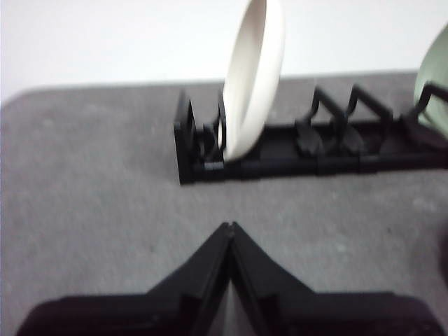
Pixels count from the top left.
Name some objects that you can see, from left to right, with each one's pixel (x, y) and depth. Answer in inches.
1. white plate: [251, 81]; 15.6 in
2. black dish rack: [326, 141]; 17.2 in

